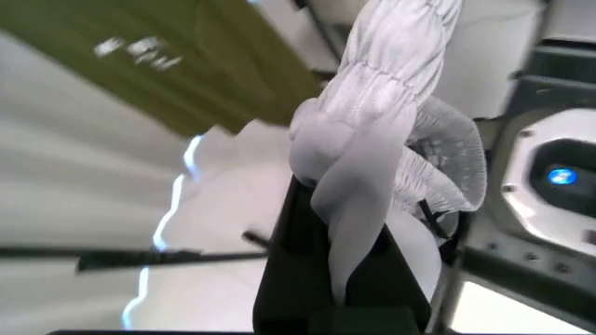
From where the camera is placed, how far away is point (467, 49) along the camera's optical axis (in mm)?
1039

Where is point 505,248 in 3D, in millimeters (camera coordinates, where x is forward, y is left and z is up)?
(309, -216, -83)

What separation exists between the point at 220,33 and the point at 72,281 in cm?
116.3

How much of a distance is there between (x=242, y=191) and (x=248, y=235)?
203 mm

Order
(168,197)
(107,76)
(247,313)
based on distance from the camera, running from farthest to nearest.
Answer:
(168,197) → (247,313) → (107,76)

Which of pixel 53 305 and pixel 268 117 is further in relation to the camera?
pixel 53 305

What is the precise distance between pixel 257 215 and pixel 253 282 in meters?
0.263

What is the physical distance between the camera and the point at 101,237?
1.192 m

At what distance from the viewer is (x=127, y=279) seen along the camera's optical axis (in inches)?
52.71

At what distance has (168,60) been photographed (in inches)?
20.28

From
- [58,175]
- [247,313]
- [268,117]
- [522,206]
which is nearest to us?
[522,206]

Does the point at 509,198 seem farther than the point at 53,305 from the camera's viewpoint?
No

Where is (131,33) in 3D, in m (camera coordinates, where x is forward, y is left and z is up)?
(0.452, 0.250, 0.205)

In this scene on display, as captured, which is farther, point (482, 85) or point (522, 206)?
point (482, 85)

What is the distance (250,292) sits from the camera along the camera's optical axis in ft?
3.873

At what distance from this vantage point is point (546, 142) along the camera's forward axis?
304 mm

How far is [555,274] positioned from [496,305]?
0.230 feet

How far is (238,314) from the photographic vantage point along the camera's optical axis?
3.865ft

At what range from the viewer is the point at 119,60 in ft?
1.602

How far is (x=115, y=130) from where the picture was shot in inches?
44.14

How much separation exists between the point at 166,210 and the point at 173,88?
39.26 inches

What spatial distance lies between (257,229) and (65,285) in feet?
2.413

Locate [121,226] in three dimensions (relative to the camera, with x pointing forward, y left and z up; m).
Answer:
(1.259, 0.736, -0.242)
